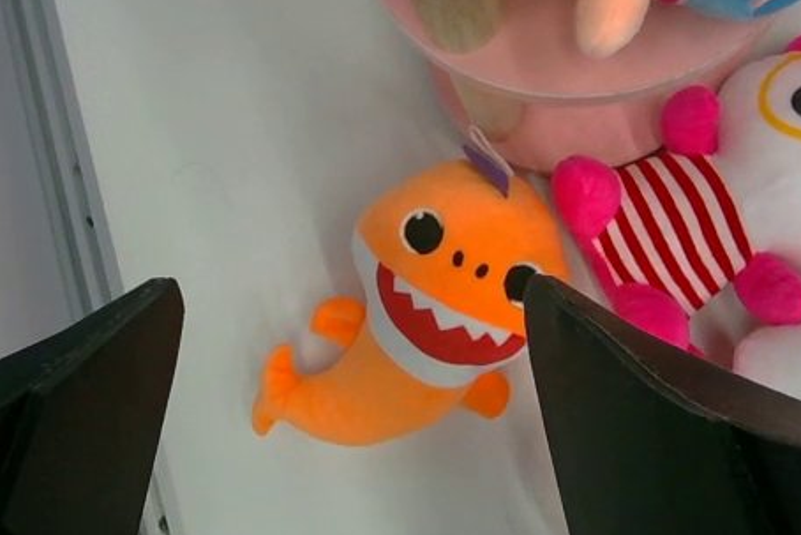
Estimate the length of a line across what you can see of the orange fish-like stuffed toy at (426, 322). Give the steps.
Real size ≈ 18.4 cm
Endpoints: (347, 443), (520, 181)
Size in pixels = √((520 − 347)² + (443 − 181)²) = 314 px
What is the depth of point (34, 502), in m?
0.083
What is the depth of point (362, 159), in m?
0.468
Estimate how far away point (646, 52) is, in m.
0.241
